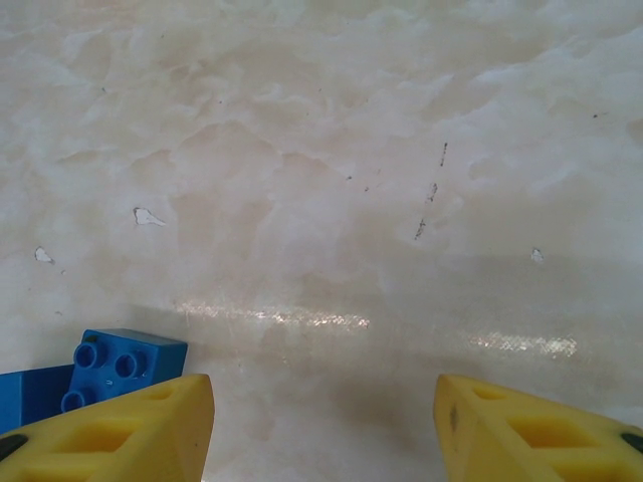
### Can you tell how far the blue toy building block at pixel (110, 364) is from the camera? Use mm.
~137 mm.

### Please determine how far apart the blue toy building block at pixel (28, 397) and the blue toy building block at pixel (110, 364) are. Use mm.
~26 mm.

